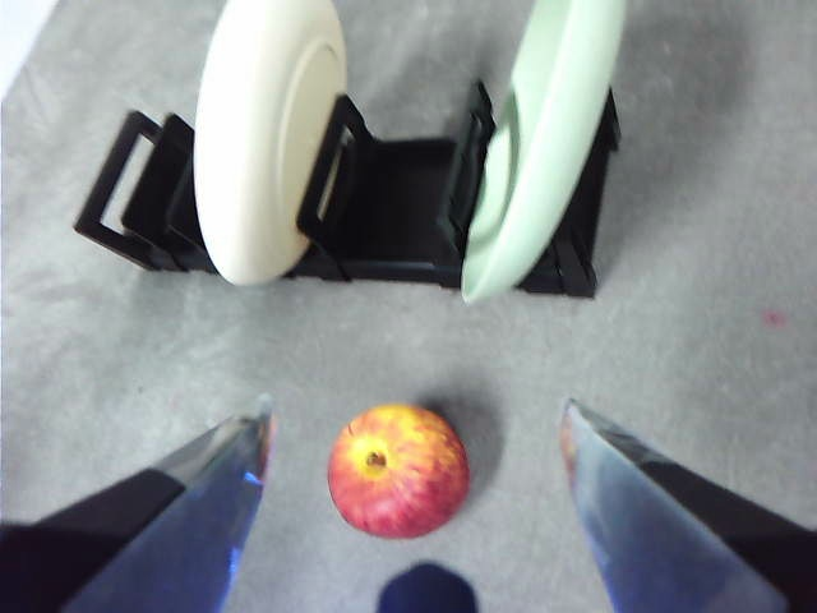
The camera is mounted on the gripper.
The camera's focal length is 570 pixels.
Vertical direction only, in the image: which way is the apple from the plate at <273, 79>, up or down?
down

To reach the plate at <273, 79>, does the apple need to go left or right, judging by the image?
left

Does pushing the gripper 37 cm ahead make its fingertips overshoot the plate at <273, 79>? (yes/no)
Yes.

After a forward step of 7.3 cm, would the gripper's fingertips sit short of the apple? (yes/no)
Yes.

